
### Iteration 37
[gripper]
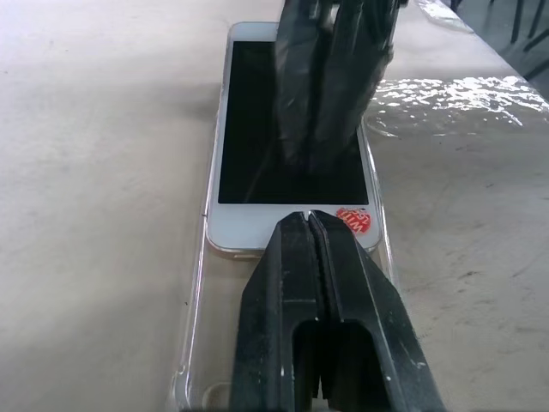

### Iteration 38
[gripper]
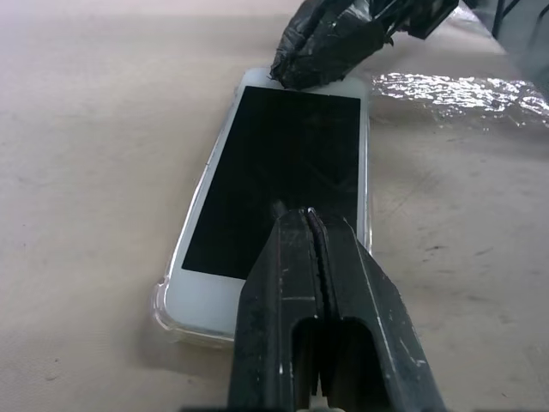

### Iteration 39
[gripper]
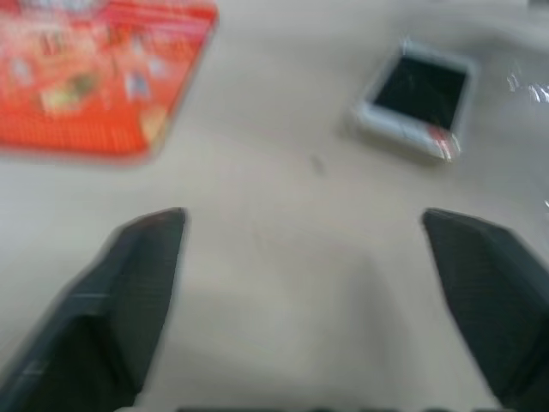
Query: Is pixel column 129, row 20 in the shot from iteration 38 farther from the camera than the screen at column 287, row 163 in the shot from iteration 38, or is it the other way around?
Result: Pixel column 129, row 20 in the shot from iteration 38.
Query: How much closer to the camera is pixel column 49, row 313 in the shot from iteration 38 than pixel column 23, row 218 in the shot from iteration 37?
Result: 20 millimeters.
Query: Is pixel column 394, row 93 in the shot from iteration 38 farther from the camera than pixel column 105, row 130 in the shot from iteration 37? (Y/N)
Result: Y.
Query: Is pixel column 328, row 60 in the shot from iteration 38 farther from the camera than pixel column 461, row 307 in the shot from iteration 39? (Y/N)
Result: Y.
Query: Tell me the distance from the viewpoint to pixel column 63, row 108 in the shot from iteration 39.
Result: Around 167 millimeters.
